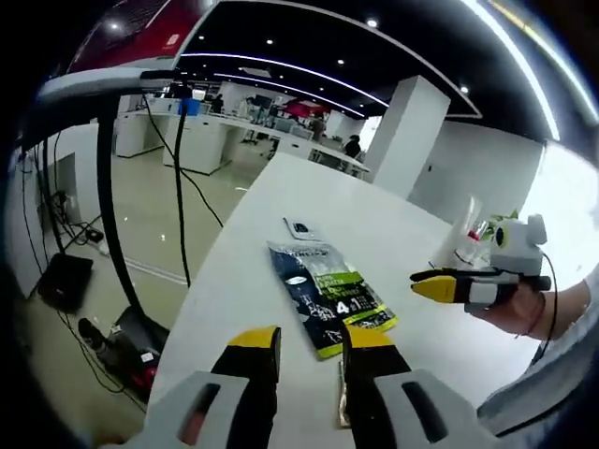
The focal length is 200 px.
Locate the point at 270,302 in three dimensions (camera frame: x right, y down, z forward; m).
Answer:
(-0.035, 0.063, 0.178)

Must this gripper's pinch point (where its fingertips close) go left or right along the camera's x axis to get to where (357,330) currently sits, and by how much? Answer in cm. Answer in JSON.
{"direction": "right", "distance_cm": 3.1}

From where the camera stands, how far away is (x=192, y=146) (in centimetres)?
202.6

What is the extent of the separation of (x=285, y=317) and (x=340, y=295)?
0.076m

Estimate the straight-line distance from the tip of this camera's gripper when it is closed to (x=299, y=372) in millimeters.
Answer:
55

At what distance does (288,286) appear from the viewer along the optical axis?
203 millimetres

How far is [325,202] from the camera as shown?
0.479 metres

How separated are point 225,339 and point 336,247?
0.222 m

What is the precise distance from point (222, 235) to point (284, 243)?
8.6 centimetres

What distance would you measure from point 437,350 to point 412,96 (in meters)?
3.141

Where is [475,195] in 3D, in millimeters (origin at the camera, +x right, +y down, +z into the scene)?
(2440, -601, 2055)

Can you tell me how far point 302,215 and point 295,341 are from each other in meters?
0.252

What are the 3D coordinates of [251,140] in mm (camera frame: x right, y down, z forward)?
(-1426, -2406, 4428)

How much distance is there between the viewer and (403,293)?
0.874ft

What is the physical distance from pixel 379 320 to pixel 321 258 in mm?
113

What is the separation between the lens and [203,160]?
7.012 ft

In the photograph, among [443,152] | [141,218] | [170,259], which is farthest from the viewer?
[443,152]

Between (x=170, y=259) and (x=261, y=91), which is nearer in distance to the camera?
(x=170, y=259)

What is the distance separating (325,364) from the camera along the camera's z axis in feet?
0.456

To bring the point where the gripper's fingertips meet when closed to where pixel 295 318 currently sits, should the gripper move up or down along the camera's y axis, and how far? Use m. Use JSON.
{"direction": "down", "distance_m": 0.026}

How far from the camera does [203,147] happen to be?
6.752 ft

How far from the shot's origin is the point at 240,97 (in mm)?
4479

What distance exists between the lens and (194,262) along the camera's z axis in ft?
3.581

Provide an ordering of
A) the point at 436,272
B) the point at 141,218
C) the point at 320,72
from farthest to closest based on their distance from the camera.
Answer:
the point at 320,72, the point at 141,218, the point at 436,272

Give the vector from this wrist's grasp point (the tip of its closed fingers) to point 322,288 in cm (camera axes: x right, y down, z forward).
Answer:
(1.9, 0.9, 9.4)

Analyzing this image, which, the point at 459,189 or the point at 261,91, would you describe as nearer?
the point at 459,189

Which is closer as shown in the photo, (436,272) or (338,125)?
(436,272)
